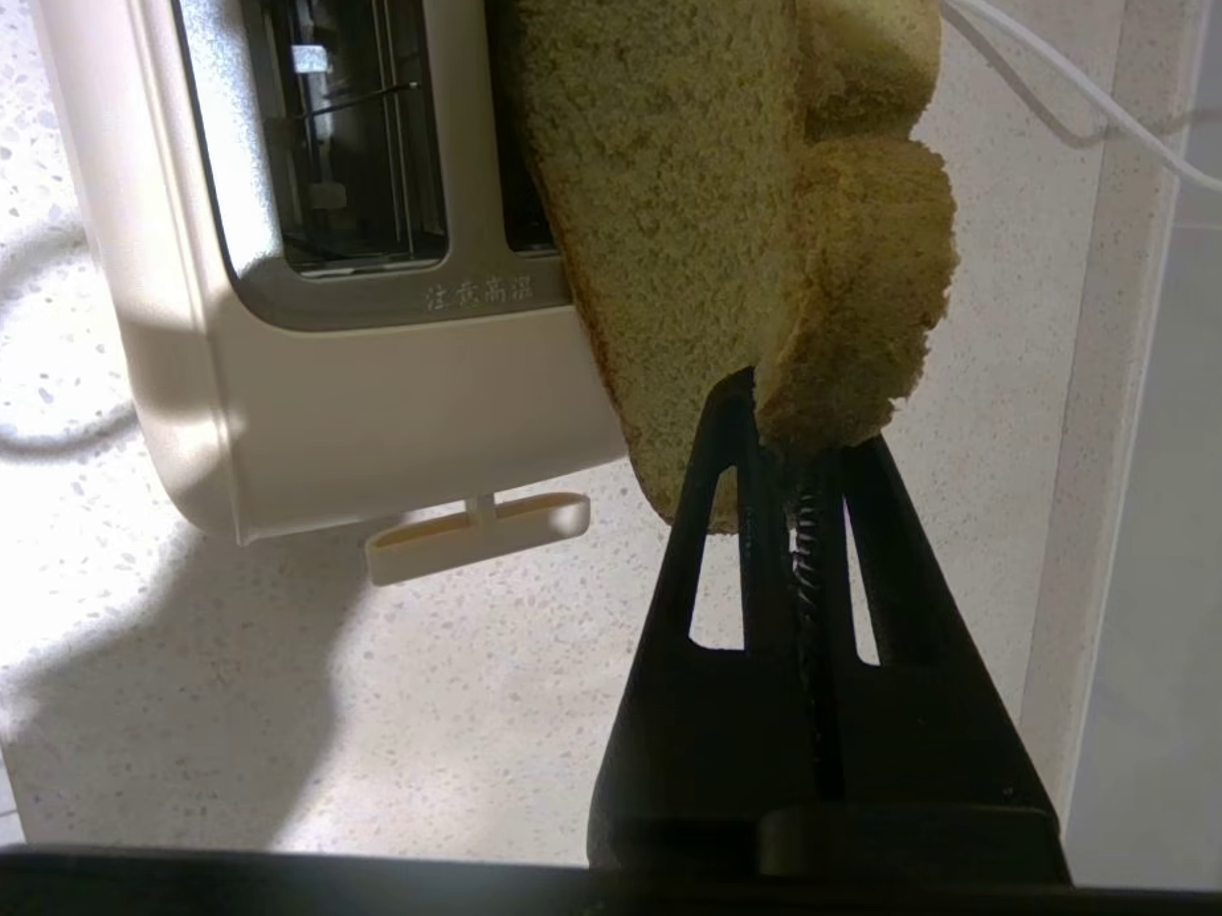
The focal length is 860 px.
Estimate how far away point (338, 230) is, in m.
0.15
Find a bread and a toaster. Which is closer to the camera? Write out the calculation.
Bread: pixel (710, 272), depth ≈ 12.2 cm
Toaster: pixel (362, 362), depth ≈ 16.0 cm
Depths: 12.2 < 16.0
Closer to the camera: bread
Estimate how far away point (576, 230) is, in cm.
16.9
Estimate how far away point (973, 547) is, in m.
0.56
